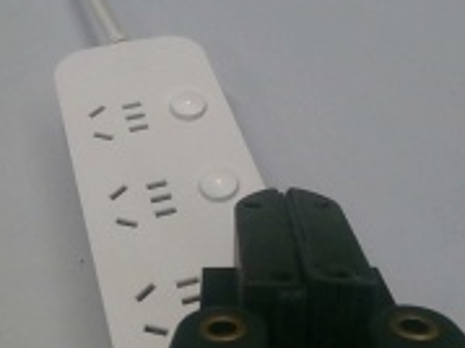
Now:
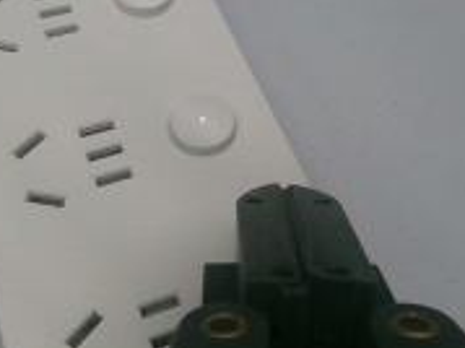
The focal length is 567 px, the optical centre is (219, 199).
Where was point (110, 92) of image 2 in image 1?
[165, 164]
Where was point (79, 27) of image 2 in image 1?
[149, 125]
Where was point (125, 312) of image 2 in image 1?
[169, 284]
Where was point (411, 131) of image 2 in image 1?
[364, 194]
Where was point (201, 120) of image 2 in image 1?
[218, 181]
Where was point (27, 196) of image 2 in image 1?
[116, 221]
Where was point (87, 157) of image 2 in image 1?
[150, 200]
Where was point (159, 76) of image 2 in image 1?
[195, 155]
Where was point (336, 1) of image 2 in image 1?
[320, 107]
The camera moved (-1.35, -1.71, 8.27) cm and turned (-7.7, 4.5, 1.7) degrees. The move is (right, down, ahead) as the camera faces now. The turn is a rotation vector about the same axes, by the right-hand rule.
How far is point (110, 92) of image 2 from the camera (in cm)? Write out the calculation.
In image 1: (165, 164)
Lens distortion: small
With the camera's turn undone = (165, 164) rotated by (7.7, -4.5, -1.7) degrees = (116, 88)
Parallax in x = 116 - 110 = 6 px, too small to triangulate
Estimated depth ~ 12.6 cm
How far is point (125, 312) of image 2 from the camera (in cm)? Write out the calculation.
In image 1: (169, 284)
Lens distortion: small
With the camera's turn undone = (169, 284) rotated by (7.7, -4.5, -1.7) degrees = (126, 210)
Parallax in y = 210 - 312 = -102 px
Pixels from centre = 210 - 199 = 11 px
Depth = (focal length * move down - pixels from centre * move ahead) / parallax = (567 * (-1.71) - 11 * 8.27) / (-102) = (-969.57 - 90.97) / (-102) = -1060.54 / (-102) = 10.4 cm
